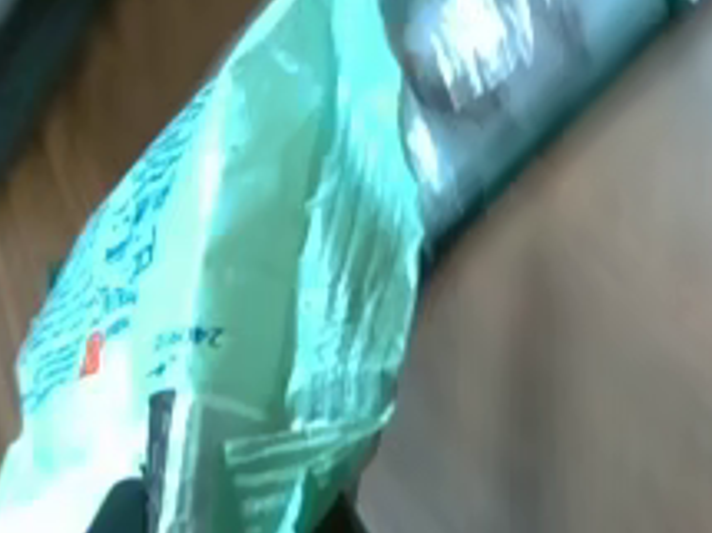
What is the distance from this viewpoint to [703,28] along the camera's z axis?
0.29m

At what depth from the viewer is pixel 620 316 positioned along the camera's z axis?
0.932ft

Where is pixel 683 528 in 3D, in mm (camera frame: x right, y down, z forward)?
(73, 58, 261)

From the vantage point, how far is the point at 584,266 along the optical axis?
0.29m

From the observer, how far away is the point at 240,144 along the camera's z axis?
0.306ft

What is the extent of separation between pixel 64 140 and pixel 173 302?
447 millimetres

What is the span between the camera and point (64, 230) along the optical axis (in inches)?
19.26

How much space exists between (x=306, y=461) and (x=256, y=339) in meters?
0.01

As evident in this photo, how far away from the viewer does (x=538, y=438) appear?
0.29m

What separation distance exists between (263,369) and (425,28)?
0.840 ft

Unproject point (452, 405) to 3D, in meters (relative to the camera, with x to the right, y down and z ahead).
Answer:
(0.026, 0.038, 0.313)

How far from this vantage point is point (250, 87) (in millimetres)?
95

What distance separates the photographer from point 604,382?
0.928 ft

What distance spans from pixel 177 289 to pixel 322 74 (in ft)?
0.08

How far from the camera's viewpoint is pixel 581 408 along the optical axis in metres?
0.29

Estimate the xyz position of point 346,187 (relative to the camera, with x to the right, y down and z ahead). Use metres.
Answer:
(-0.001, -0.007, 0.094)
